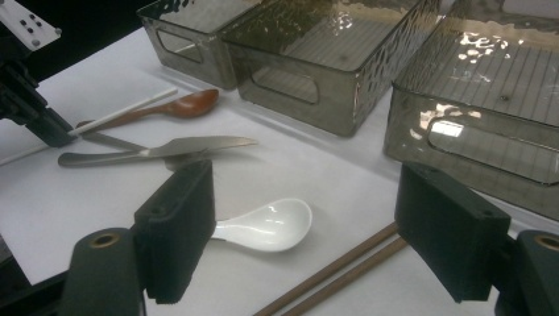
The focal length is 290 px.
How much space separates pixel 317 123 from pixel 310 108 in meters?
0.019

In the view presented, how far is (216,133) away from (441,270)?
0.269 meters

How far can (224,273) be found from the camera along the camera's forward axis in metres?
0.213

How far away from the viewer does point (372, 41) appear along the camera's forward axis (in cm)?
39.3

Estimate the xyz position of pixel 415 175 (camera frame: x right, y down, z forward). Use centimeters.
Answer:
(4.3, 0.6, 8.9)

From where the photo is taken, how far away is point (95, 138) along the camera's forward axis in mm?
336

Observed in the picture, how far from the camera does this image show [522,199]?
20.4cm

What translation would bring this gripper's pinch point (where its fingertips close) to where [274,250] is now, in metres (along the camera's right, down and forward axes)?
(-0.012, 0.064, 0.106)

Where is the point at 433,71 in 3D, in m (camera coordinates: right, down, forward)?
(0.174, -0.098, 0.322)

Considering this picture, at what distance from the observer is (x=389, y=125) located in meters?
0.236

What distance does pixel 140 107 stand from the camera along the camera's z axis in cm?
36.8

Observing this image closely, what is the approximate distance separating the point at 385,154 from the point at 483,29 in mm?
250

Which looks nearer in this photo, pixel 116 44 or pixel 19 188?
pixel 19 188

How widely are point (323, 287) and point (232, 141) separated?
15.4 centimetres

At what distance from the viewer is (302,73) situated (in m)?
0.253

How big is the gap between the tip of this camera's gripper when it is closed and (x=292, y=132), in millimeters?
192

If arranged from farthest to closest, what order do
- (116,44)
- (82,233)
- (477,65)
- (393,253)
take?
(116,44) → (477,65) → (82,233) → (393,253)

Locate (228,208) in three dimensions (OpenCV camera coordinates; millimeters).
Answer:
(-44, 44, 250)

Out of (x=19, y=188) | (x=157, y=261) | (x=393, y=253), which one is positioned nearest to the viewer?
(x=157, y=261)

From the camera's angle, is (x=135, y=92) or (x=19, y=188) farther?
(x=135, y=92)

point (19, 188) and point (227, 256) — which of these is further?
point (19, 188)

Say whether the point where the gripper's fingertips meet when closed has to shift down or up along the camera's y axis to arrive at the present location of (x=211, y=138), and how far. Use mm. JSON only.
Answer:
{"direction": "up", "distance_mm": 26}

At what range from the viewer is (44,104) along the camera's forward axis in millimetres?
314

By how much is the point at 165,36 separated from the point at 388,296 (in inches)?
14.78

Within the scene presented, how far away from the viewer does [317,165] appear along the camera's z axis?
26.8 cm

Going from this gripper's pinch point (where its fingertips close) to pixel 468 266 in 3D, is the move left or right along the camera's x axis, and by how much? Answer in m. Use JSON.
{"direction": "right", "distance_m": 0.037}

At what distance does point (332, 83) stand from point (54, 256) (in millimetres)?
278
